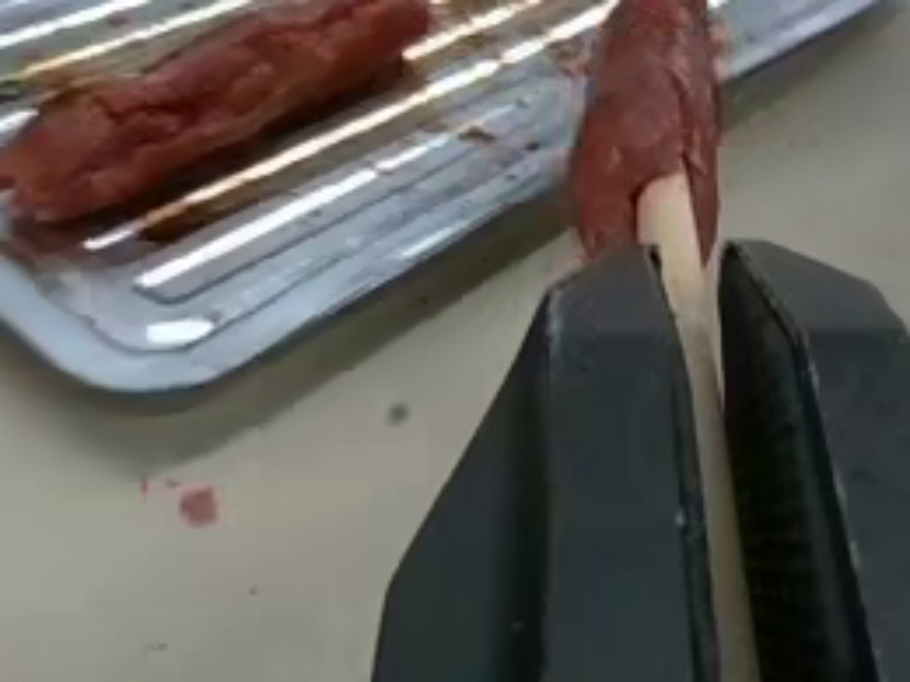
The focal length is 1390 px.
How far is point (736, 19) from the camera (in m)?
0.302
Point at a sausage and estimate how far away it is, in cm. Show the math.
Location: (642, 103)
Endpoints: (581, 111), (720, 116)
Size in the image = √((720 - 581)² + (116 - 111)²) = 139 px
Physical size ≈ 1.4 cm
Distance = focal length · physical size / size in the image = 1390 · 1.4 / 139 = 14.0 cm
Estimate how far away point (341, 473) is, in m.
0.180
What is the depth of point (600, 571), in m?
0.064
